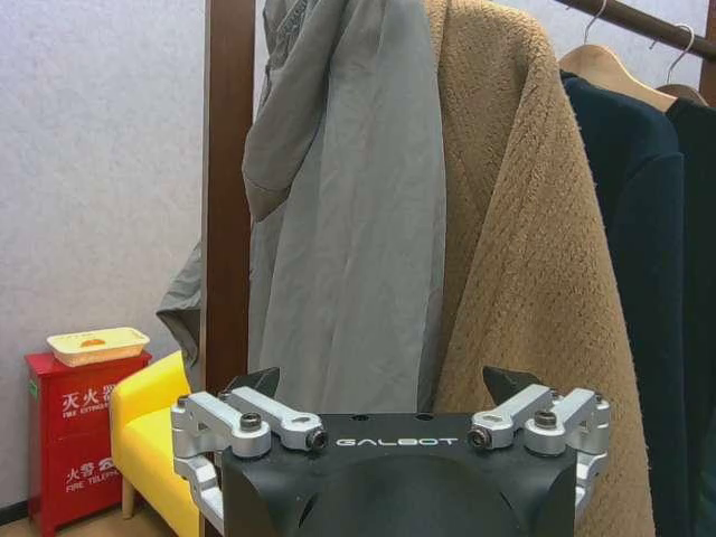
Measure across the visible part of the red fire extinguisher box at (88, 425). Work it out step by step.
Real span ≈ 54.6 cm
Edge pixels: (88, 364), (90, 513)
Span in the image = √((90 − 88)² + (513 − 364)²) = 149 px
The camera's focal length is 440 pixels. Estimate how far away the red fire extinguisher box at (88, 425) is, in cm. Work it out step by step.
Depth = focal length × real span ÷ span in the image = 440 × 54.6 ÷ 149 = 161.2 cm
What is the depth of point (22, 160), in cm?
147.9
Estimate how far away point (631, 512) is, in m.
0.222
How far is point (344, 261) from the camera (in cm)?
24.4
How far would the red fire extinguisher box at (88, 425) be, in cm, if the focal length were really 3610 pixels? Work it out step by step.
Depth = focal length × real span ÷ span in the image = 3610 × 54.6 ÷ 149 = 1322.9 cm
